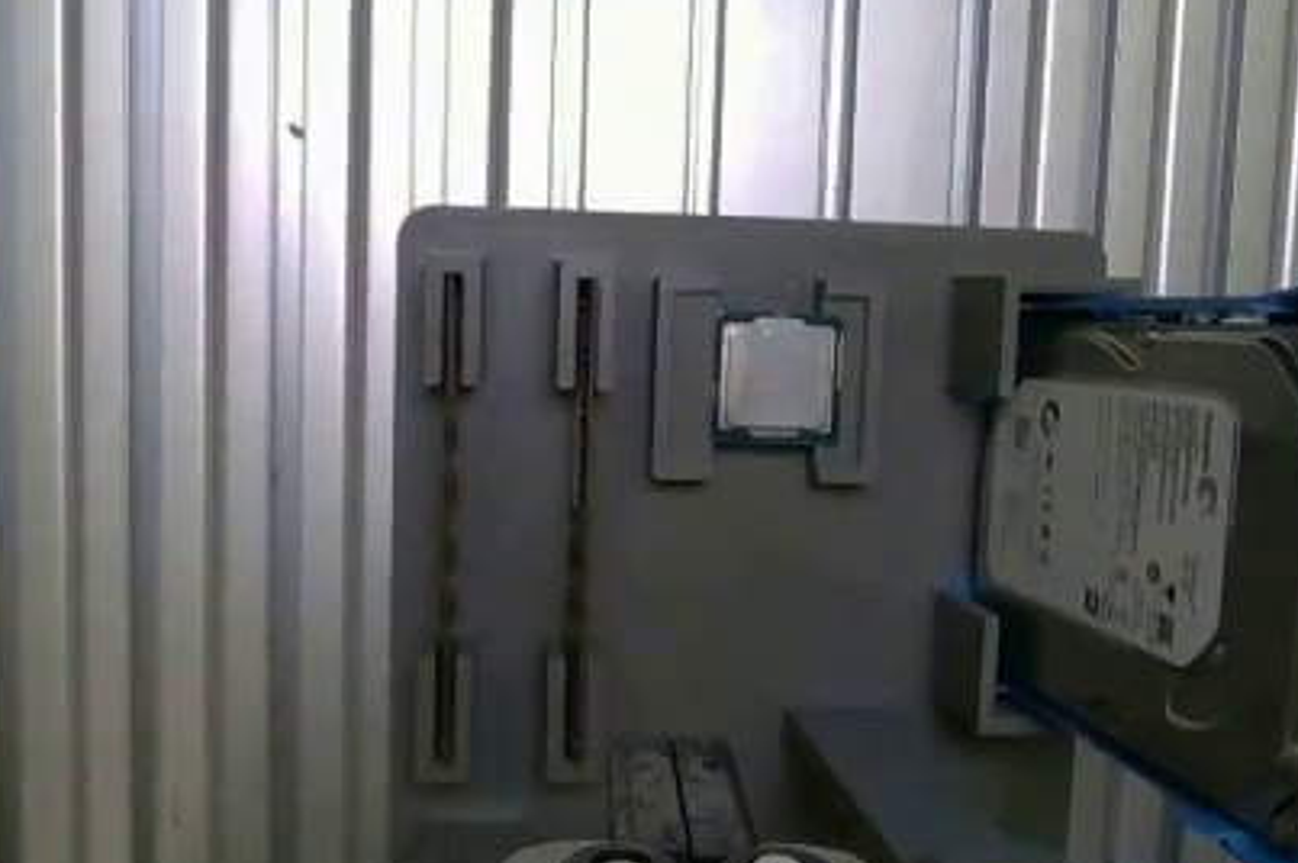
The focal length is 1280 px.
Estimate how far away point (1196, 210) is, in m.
0.38
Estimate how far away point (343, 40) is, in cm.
35.9
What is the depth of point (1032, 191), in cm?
37.8
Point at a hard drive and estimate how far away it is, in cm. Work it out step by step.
Position in the image: (1186, 565)
Edge pixels: (1184, 793), (1209, 323)
Span in pixels = √((1209 − 1184)² + (793 − 323)²) = 471 px
True span ≈ 10.1 cm
Depth = focal length × true span ÷ span in pixels = 1280 × 10.1 ÷ 471 = 27.4 cm
